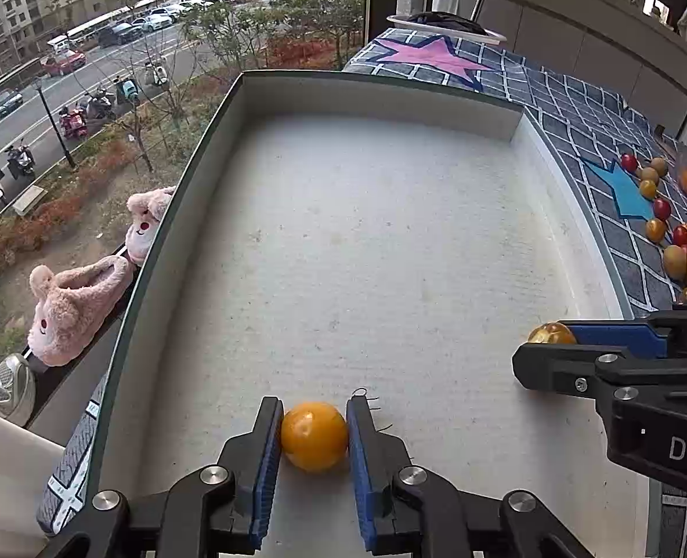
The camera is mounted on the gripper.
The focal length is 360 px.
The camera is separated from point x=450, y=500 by 6 cm.
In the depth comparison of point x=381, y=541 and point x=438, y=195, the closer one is point x=381, y=541.
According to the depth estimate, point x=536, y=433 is 12 cm from the camera.
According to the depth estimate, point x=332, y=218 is 18 cm from the camera.
